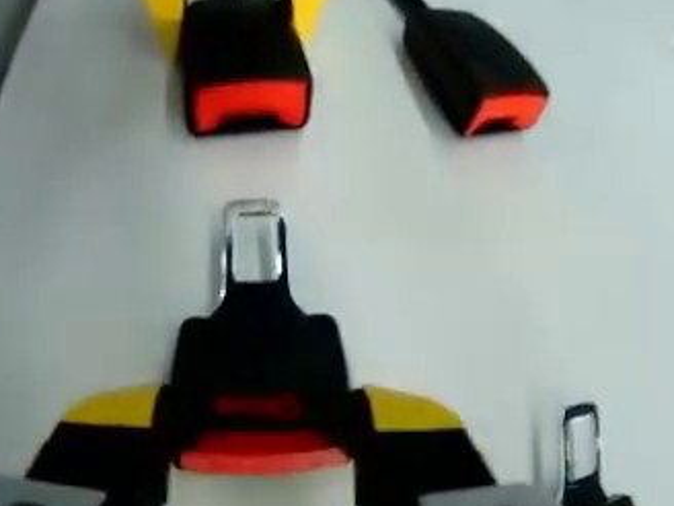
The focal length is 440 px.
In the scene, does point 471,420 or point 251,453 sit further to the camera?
point 471,420

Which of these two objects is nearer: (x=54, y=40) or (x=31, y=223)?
(x=31, y=223)

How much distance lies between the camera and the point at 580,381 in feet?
0.519

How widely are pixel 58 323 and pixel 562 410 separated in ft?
0.625

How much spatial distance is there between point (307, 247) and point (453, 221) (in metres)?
0.062

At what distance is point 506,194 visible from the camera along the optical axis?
186mm

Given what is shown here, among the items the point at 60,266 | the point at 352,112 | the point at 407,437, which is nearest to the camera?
the point at 407,437

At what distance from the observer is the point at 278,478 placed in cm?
12.3

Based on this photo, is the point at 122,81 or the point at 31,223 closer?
the point at 31,223

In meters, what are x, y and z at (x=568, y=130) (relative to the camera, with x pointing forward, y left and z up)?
(0.216, -0.134, 0.063)

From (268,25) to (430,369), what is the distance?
0.146 meters

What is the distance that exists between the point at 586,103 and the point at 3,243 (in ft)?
1.038

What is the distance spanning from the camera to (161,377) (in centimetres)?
12.7

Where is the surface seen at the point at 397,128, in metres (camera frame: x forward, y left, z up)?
(0.187, -0.028, 0.054)

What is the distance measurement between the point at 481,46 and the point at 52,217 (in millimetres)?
200

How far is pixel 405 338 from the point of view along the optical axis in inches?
5.91

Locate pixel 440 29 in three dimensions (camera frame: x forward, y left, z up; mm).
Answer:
(184, -54, 102)

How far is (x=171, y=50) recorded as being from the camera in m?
0.171

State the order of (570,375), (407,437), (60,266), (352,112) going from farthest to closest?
(352,112), (570,375), (60,266), (407,437)

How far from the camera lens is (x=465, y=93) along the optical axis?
17.3cm

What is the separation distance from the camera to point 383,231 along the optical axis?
165mm

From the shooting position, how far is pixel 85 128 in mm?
155

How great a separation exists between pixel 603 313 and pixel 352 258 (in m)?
0.123
